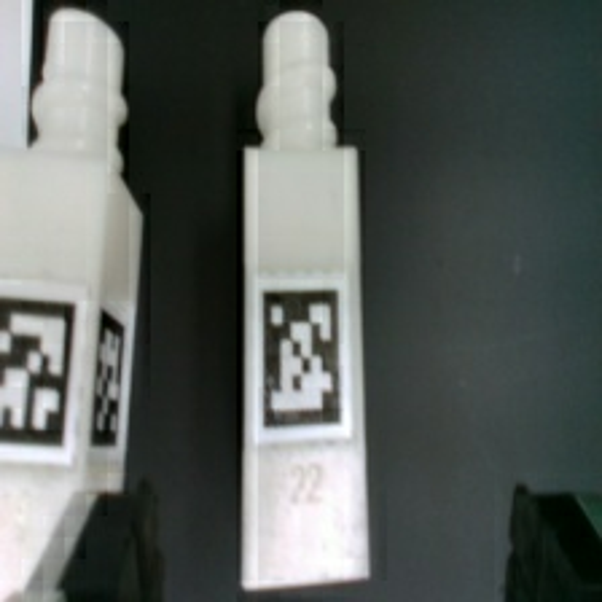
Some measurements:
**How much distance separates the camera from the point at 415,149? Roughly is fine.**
6 in.

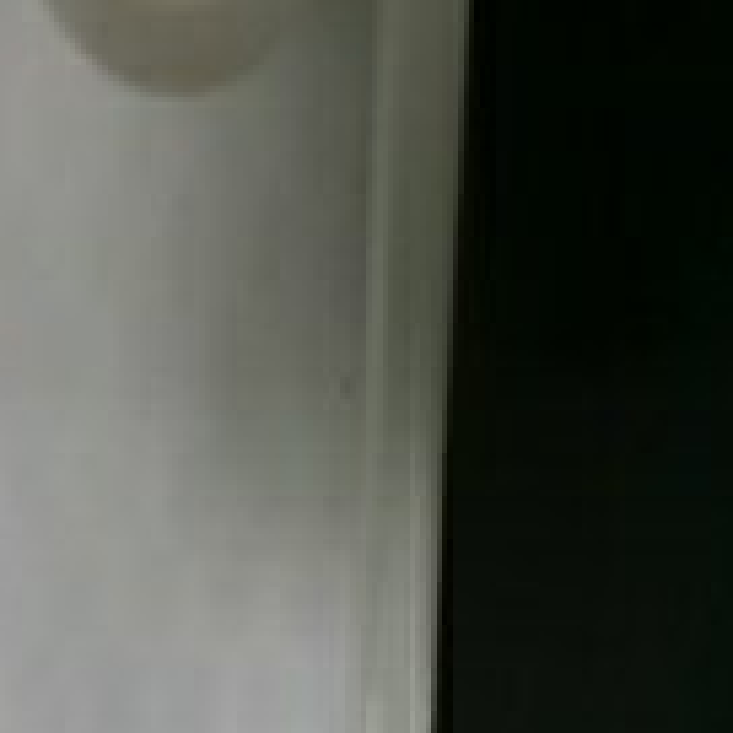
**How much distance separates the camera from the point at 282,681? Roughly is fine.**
5 in.

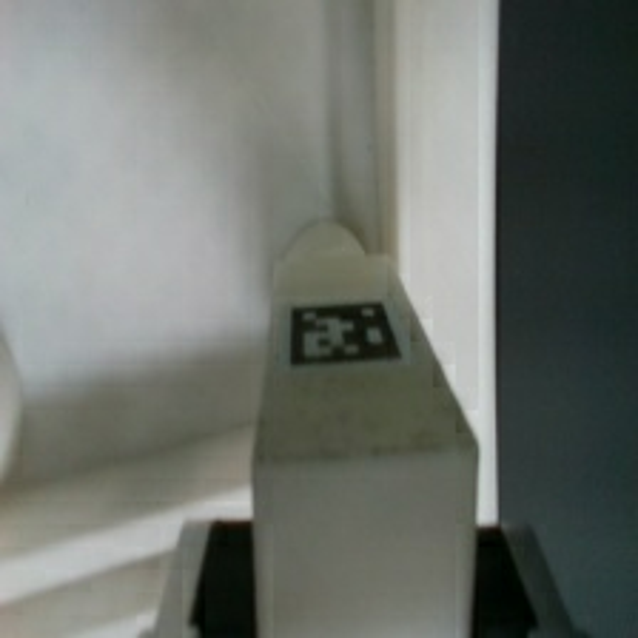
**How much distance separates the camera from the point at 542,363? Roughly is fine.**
6 in.

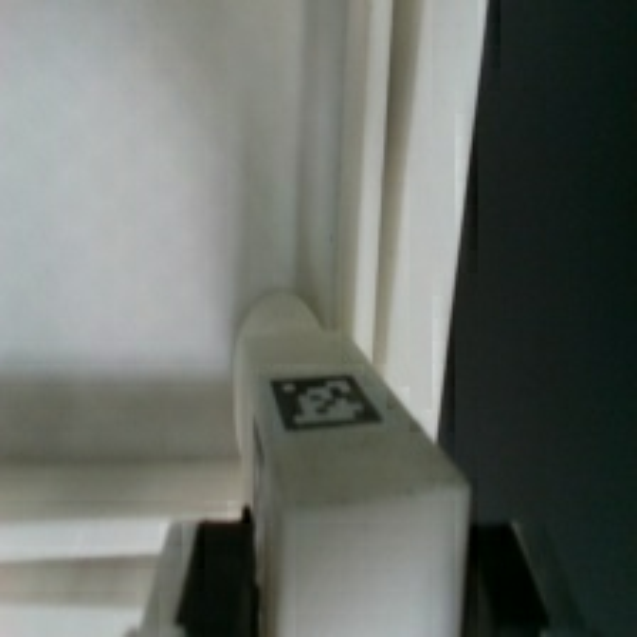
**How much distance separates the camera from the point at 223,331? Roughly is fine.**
6 in.

